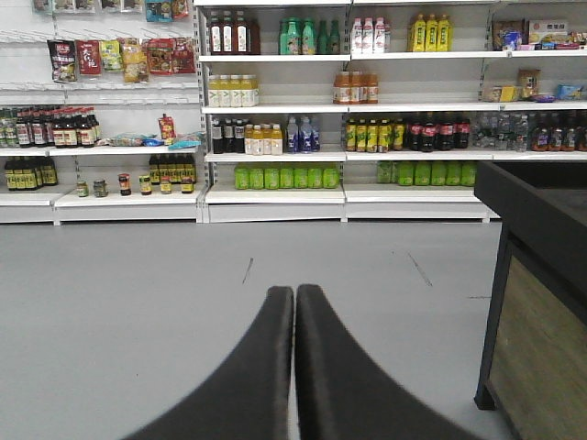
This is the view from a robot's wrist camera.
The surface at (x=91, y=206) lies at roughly 2.78 m from the camera.
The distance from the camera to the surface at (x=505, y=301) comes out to 1.18 m.
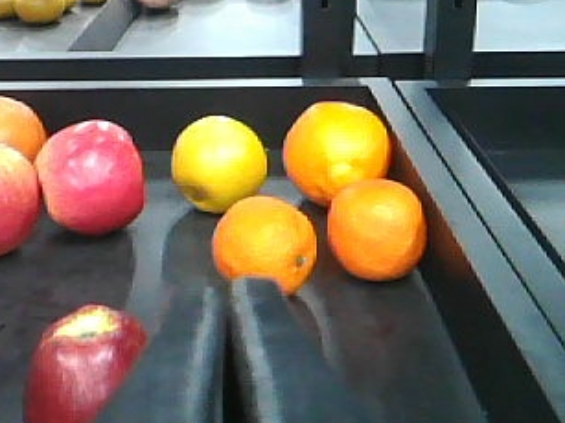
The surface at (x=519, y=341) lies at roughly 0.50 m from the camera.
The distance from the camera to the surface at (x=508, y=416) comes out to 0.52 m.
